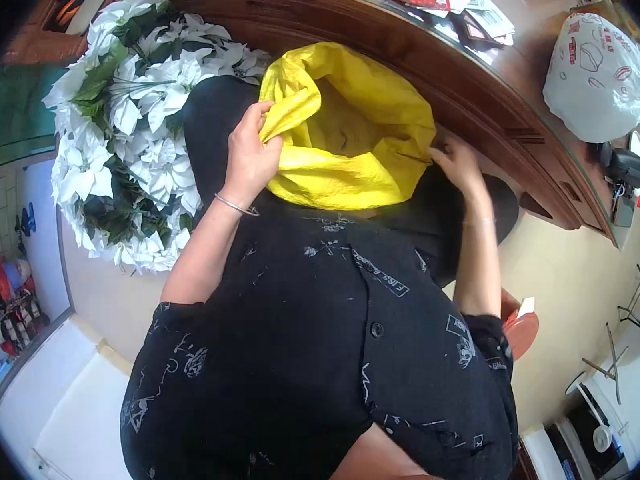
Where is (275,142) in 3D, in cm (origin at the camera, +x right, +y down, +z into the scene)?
(-5.8, -12.7, 29.9)

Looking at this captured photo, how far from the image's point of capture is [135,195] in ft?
1.582

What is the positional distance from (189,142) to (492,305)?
547 millimetres

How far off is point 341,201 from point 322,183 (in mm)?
60

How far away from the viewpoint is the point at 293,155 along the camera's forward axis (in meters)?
0.318

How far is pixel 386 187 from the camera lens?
1.462 feet

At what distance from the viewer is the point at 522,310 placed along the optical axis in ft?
1.839

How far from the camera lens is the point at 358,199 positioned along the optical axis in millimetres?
450

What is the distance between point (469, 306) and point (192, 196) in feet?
2.073

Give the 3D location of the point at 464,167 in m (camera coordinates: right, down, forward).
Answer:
(0.238, -0.122, 0.343)

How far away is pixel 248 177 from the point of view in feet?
0.903

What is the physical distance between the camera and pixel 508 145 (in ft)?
1.360

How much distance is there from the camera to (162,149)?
421 mm

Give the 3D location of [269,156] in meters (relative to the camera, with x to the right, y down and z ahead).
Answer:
(-0.062, -0.102, 0.284)

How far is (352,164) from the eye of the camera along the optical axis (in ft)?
1.199
